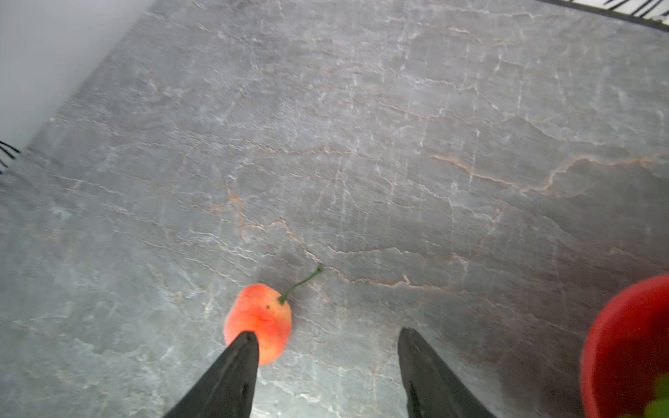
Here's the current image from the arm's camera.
**What is the depth value of the point at (413,270)?**
16.8 cm

**What is the depth value of the point at (568,109)?**
18.7 cm

**What is the depth value of the point at (360,19)?**
24.1 cm

**What is the depth value of the point at (184,312)?**
17.9 cm

**What is the depth value of the point at (331,269)?**
17.5 cm

**What is the depth value of the point at (262,200)?**
19.8 cm

